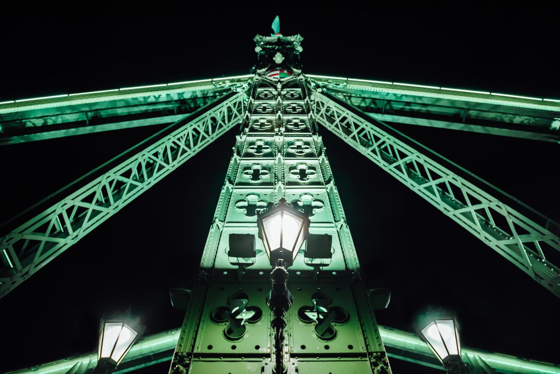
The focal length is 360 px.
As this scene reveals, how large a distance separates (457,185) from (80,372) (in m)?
6.82

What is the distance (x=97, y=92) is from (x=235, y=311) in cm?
877

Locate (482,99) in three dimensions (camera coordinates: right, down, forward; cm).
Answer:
(543, -235, 967)

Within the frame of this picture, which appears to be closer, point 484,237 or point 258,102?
point 484,237

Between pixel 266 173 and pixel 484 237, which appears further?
pixel 266 173

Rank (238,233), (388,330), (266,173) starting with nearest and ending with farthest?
1. (238,233)
2. (388,330)
3. (266,173)

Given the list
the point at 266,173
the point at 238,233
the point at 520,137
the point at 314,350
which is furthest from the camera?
the point at 520,137

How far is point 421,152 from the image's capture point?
745cm

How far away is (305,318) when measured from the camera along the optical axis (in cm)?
403

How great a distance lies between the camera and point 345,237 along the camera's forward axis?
5.25m

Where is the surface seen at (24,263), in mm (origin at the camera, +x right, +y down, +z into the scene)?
(-3555, 1063, 5016)

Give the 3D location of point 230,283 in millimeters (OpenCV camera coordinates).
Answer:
(-604, 1187, 4445)

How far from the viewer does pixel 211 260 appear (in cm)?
477

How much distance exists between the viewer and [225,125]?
36.5 feet

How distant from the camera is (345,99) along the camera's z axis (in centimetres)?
1268

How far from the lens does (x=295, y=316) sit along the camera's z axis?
4020 millimetres

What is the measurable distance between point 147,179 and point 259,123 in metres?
3.18

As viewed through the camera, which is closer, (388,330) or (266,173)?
(388,330)

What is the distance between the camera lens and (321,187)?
6.47m

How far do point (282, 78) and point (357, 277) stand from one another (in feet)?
30.7

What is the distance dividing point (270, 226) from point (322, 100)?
8.39 meters

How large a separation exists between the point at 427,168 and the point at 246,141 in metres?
3.96

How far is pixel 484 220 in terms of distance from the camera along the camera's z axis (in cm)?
614
